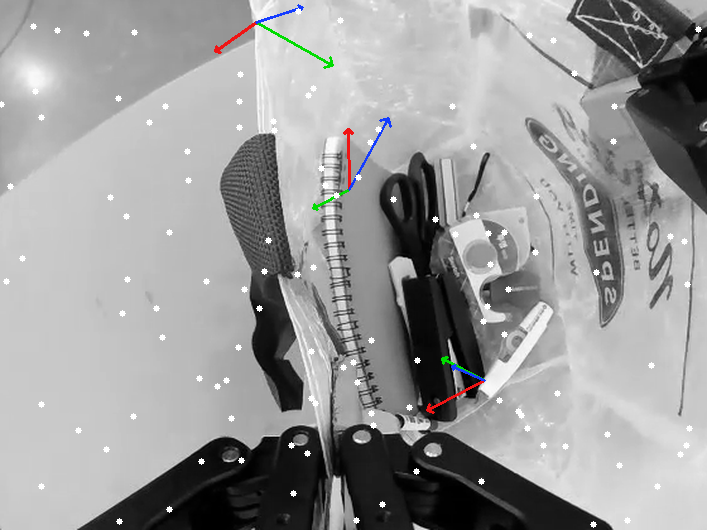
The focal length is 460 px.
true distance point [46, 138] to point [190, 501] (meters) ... 1.67
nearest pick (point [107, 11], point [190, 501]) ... point [190, 501]
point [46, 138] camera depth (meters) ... 1.30
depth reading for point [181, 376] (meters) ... 0.40
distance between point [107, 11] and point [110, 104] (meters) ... 0.41
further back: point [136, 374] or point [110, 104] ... point [110, 104]
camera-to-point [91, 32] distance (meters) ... 1.33
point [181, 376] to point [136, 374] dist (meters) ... 0.05
